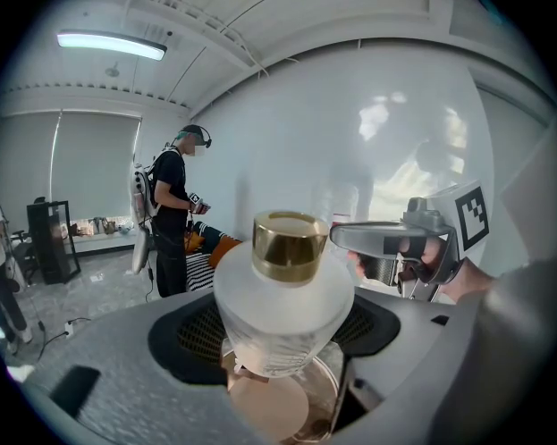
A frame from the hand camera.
Is it the case that the spot at pixel (216, 220) lies farther from the camera than the spot at pixel (399, 198)?
Yep.
Tell me how far into the scene the standing person sits, measured from the camera. Round it.
The camera is 85 centimetres from the standing person.
